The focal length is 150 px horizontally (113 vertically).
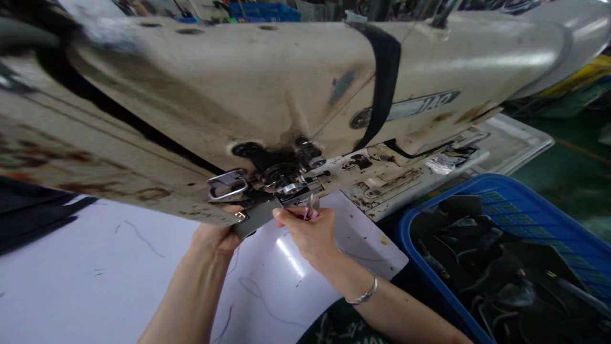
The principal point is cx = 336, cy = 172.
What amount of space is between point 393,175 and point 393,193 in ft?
0.31

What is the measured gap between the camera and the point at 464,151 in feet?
1.81

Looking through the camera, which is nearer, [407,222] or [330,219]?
[330,219]

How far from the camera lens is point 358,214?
1.281ft

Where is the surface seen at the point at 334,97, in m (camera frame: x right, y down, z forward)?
(-0.001, -0.053, 0.080)

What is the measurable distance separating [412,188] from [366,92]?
1.492 feet

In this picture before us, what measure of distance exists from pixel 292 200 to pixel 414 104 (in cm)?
24.9

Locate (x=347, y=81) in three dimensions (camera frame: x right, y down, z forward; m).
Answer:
(0.005, -0.061, 0.076)

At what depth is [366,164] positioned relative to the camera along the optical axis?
0.32m

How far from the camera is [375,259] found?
336 mm

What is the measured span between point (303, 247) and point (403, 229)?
10.87 inches

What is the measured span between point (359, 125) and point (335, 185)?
0.21 meters

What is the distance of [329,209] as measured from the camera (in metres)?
0.24

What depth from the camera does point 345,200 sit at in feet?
1.35

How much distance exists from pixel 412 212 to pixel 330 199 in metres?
0.23

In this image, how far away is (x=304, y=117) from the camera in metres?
0.08

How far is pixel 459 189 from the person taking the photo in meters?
0.44

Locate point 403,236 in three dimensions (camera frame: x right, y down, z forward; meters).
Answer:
(0.160, 0.208, 0.361)

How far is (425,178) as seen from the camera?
486 millimetres
